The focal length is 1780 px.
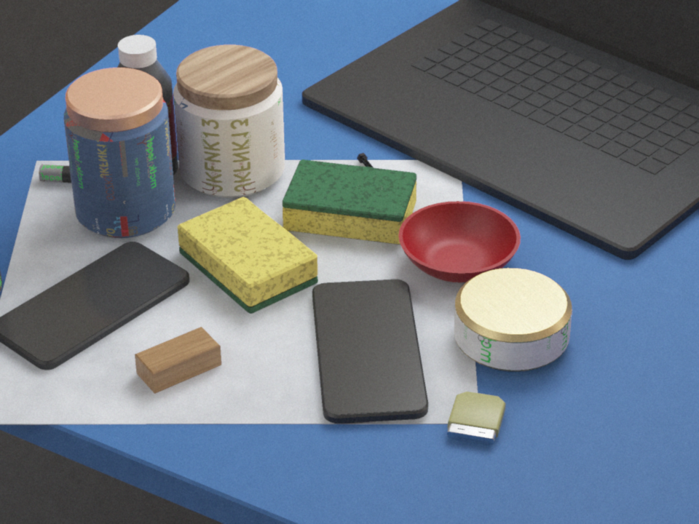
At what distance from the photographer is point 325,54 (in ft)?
5.385

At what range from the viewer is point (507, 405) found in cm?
125.4

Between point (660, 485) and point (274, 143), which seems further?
point (274, 143)

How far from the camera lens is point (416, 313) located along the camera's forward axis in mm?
1337

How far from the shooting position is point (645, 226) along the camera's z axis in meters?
1.403

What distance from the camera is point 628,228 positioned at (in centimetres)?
140.1

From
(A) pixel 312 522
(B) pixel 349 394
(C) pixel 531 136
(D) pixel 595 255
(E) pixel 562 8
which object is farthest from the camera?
(E) pixel 562 8

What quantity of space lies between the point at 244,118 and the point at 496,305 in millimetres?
268

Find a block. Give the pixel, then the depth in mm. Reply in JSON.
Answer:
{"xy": [178, 359], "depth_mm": 1265}

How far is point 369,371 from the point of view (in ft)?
4.170

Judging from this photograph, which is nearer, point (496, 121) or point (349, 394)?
point (349, 394)

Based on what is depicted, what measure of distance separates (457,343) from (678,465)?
0.189 m

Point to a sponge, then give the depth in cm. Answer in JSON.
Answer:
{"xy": [349, 201], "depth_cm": 140.4}

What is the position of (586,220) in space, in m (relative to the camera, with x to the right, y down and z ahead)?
(0.188, -0.033, 1.411)

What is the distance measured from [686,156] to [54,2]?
224.8cm

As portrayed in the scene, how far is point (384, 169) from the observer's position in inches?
56.63

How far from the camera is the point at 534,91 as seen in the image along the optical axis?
5.134 feet

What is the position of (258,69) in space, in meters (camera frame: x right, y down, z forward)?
(-0.073, -0.155, 1.427)

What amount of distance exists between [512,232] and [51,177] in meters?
0.387
